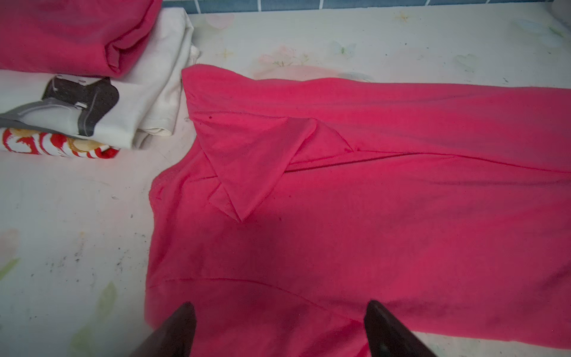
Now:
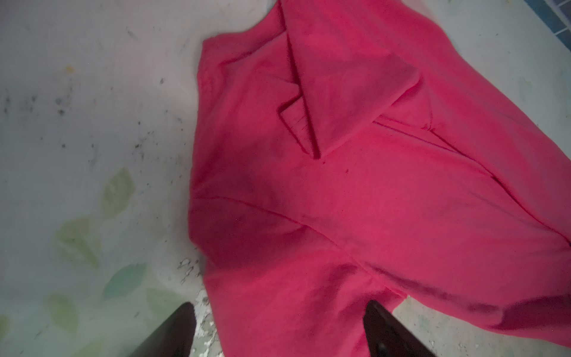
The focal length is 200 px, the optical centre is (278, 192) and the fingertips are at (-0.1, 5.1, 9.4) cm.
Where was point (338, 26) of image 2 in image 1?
[239, 125]
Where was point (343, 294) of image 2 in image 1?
[299, 338]
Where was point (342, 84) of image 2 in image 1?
[248, 160]
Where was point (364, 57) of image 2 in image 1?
[266, 132]
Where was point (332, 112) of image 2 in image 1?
[243, 183]
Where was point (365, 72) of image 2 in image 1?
[267, 142]
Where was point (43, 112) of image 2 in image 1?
[68, 264]
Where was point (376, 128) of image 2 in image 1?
[294, 174]
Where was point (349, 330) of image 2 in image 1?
out of view
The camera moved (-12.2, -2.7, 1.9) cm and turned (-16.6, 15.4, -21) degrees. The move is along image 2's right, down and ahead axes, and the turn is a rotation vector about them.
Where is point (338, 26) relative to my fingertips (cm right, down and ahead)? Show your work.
In image 1: (239, 125)
Lens distortion: small
With the camera's turn undone = (239, 125) rotated by (16.6, -15.4, 21) degrees = (215, 18)
Disparity in x = 215 − 338 = -123 px
Pixels from centre = 215 − 278 = -63 px
Depth = (focal length × move right − pixels from centre × move ahead) ÷ disparity = (200 × (-12.2) − (-63) × 1.9) ÷ (-123) = (-2440 − (-119.7)) ÷ (-123) = -2320.3 ÷ (-123) = 18.9 cm
Right of the camera ≈ 5.7 cm
Down from the camera ≈ -14.7 cm
Offset = (right, down, depth) − fingertips = (5.7, -14.7, 18.9) − (-0.1, 5.1, 9.4) = (5.8, -19.8, 9.5) cm
Between the fingers? no
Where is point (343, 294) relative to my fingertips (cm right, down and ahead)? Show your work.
In image 1: (299, 338)
Lens distortion: small
With the camera's turn undone = (299, 338) rotated by (16.6, -15.4, 21) degrees = (208, 256)
Disparity in x = 208 − 343 = -135 px
Pixels from centre = 208 − 278 = -70 px
Depth = (focal length × move right − pixels from centre × move ahead) ÷ disparity = (200 × (-12.2) − (-70) × 1.9) ÷ (-135) = (-2440 − (-133)) ÷ (-135) = -2307 ÷ (-135) = 17.1 cm
Right of the camera ≈ 5.5 cm
Down from the camera ≈ 8.1 cm
Offset = (right, down, depth) − fingertips = (5.5, 8.1, 17.1) − (-0.1, 5.1, 9.4) = (5.6, 3.0, 7.7) cm
Between the fingers? no
